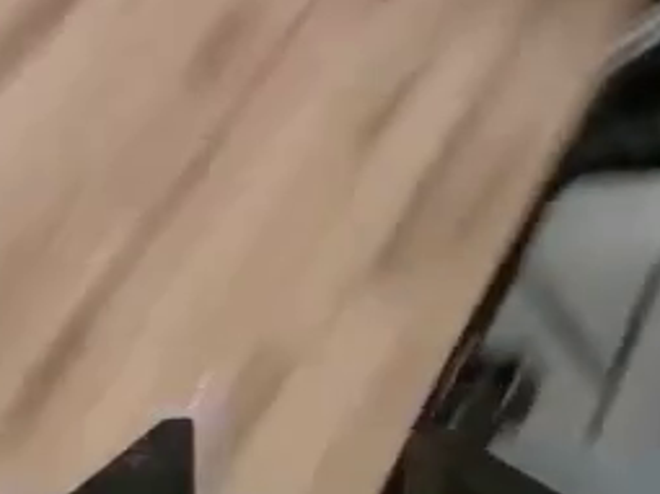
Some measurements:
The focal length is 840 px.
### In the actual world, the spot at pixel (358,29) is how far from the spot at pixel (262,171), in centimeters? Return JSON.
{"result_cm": 12.1}

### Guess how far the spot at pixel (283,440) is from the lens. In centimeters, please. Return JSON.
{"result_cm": 45.4}

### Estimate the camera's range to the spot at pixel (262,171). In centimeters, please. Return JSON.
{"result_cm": 45.3}

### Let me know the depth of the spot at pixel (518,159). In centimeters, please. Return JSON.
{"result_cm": 63.0}

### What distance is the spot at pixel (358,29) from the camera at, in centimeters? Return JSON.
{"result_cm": 51.7}

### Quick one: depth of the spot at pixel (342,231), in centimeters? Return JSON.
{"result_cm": 49.5}

